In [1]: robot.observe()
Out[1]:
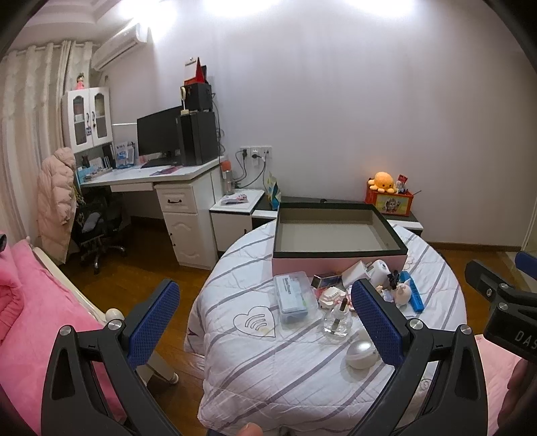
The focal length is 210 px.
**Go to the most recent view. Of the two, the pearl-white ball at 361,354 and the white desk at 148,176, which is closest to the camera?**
The pearl-white ball.

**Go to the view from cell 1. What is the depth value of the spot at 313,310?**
Around 31 cm.

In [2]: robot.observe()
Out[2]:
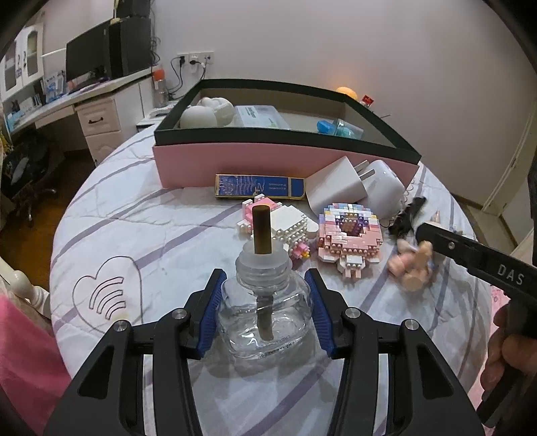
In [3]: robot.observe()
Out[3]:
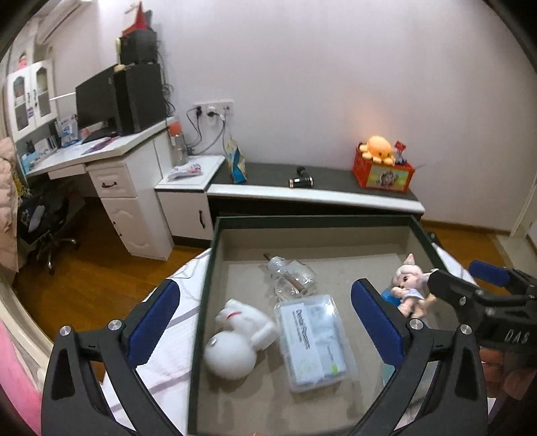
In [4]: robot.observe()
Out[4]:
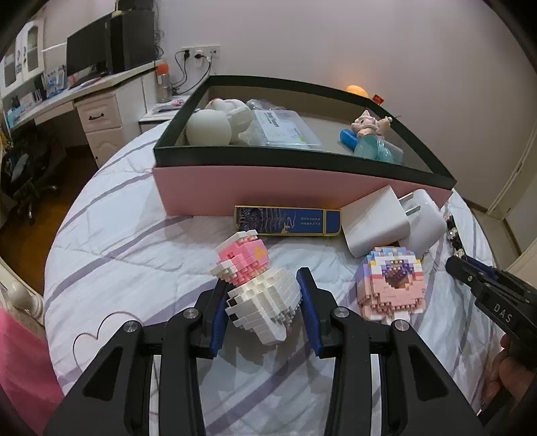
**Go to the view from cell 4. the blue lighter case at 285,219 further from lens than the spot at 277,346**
Yes.

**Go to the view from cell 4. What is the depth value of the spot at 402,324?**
Around 6 cm.

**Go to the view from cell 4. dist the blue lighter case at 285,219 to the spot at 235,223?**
Around 3 cm.

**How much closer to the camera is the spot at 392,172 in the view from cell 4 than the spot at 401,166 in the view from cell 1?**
114 cm.

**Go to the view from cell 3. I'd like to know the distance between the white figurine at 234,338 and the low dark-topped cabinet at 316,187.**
Around 94 cm.

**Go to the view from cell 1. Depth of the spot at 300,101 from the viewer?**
Around 127 cm.

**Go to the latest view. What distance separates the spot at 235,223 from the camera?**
Around 14 cm.

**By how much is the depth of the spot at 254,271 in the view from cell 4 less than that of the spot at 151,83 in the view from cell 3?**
71 cm.

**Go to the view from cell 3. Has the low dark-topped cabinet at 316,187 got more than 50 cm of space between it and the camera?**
Yes.

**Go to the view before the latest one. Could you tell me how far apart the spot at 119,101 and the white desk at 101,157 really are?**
Around 31 cm.

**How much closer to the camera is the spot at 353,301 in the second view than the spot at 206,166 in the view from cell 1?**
118 cm.

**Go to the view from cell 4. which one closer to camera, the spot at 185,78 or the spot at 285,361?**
The spot at 285,361.

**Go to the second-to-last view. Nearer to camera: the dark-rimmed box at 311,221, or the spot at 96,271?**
The dark-rimmed box at 311,221.

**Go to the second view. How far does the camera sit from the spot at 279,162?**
Around 17 cm.

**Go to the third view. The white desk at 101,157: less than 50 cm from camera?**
No.

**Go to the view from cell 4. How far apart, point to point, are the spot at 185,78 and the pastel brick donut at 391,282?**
Around 142 cm.

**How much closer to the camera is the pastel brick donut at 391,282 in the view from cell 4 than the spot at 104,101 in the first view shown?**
140 cm.

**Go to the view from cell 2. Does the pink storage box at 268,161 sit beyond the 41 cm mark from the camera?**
No.

